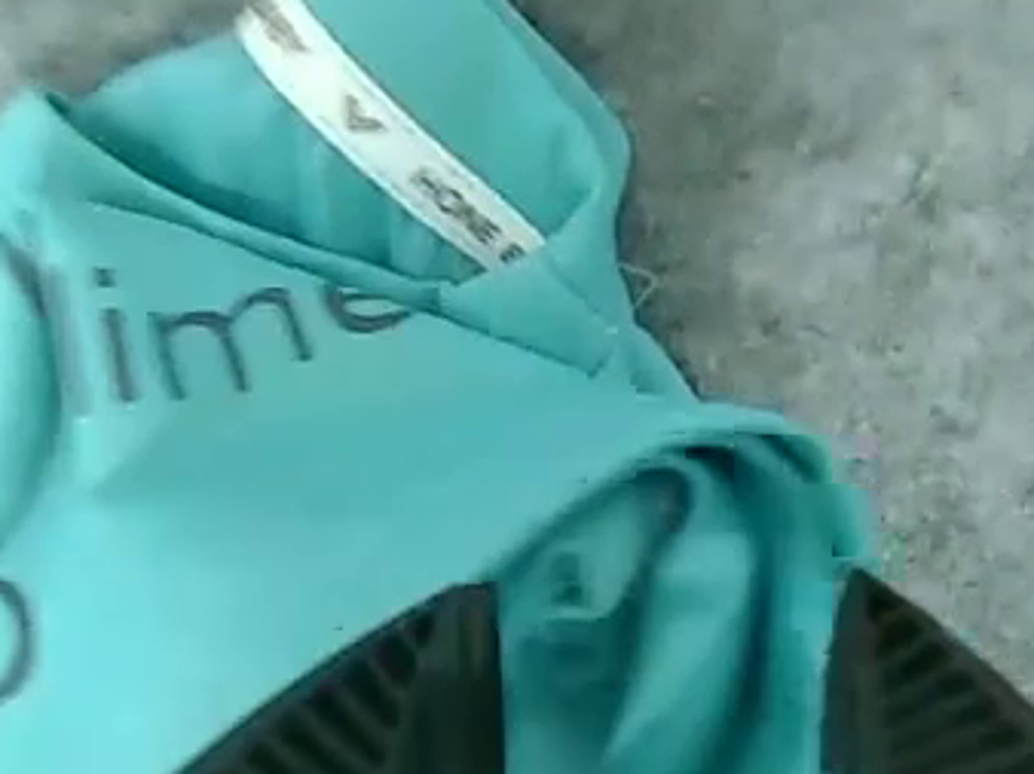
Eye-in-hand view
real length of the small sewn label at <331, 93>: 4.7cm.
lens-to-small sewn label at <331, 93> distance: 17.8cm.
